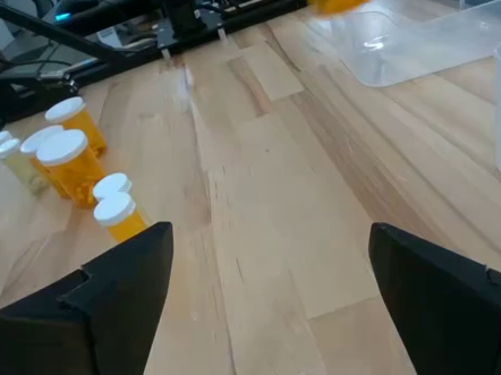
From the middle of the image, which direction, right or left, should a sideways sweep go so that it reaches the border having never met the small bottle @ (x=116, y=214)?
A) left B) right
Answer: B
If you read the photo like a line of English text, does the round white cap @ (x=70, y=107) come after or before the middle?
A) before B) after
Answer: A
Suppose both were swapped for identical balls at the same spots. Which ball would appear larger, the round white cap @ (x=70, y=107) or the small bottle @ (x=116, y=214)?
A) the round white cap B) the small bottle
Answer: B
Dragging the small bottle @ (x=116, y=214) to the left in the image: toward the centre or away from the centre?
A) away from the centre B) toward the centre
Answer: A
